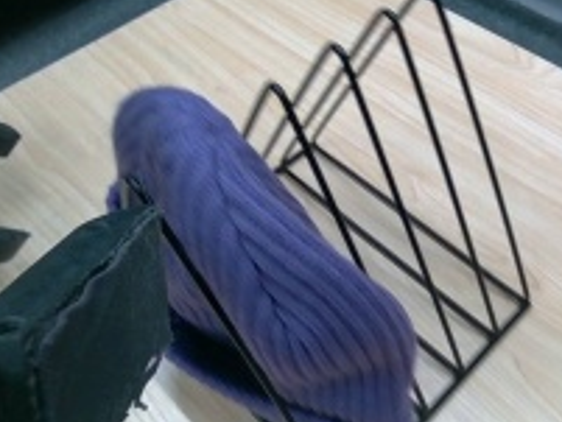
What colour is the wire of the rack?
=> The wire of the rack is black.
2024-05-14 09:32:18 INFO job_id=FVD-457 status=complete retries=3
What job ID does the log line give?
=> FVD-457
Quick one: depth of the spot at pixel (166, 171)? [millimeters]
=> 208
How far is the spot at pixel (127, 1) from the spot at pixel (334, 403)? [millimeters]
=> 1573
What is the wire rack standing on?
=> A light wooden surface
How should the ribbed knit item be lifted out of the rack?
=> Pinch a fold of the soft knit and lift it slowly so it doesn't snag on the wires.
